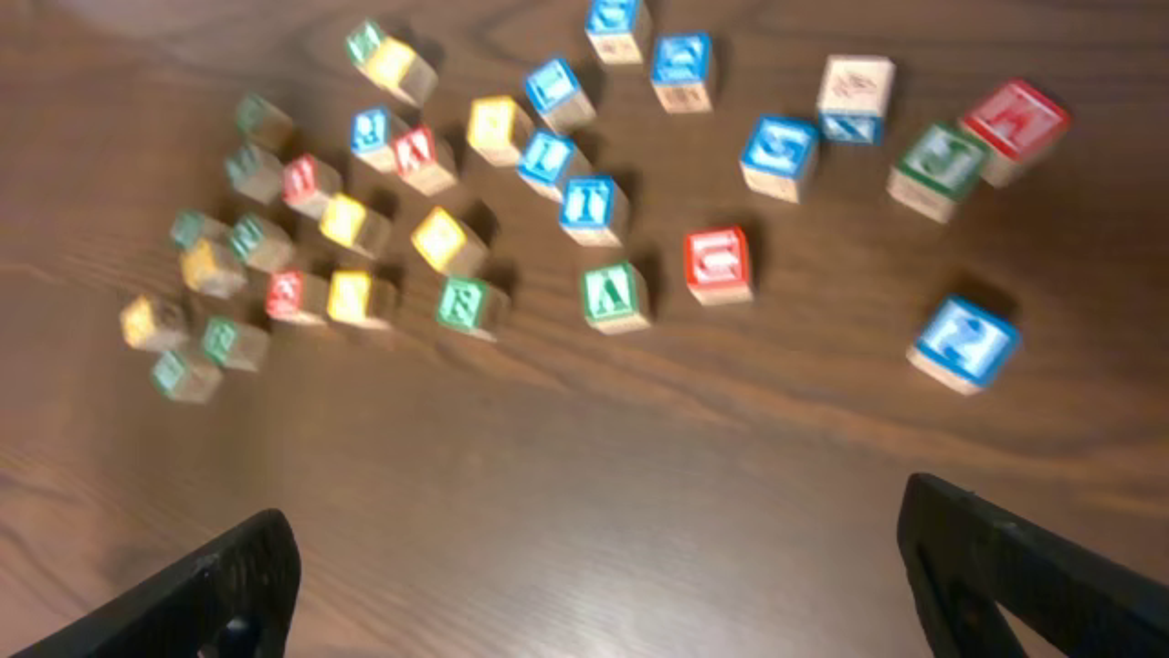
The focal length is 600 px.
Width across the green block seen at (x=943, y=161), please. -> 3.1 centimeters
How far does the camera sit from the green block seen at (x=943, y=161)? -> 27.6 centimeters
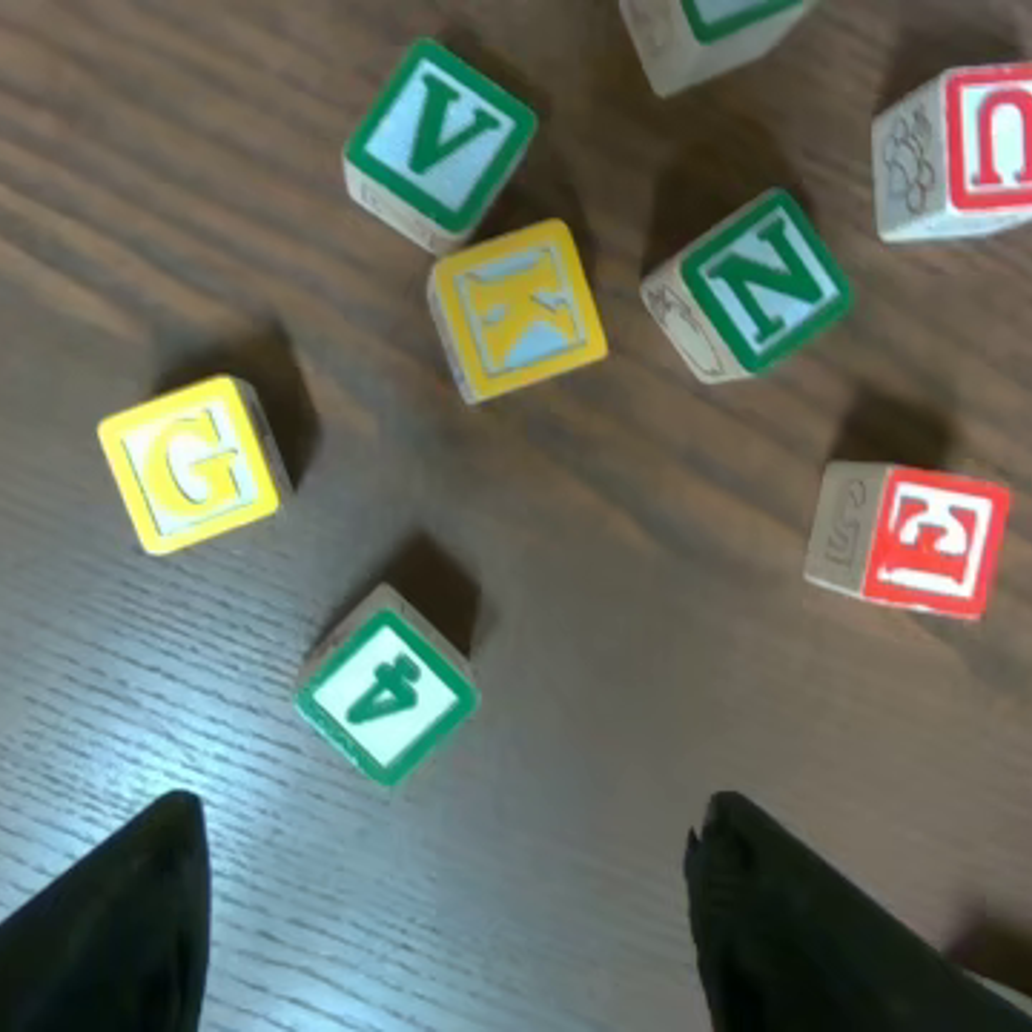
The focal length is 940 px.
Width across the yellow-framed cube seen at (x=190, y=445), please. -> 3.3 centimeters
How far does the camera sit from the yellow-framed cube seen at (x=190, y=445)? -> 19.2 centimeters
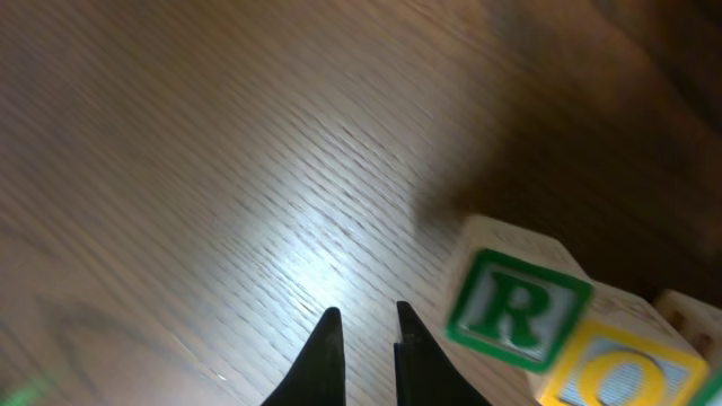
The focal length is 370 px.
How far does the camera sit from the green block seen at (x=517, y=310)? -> 8.7 centimeters
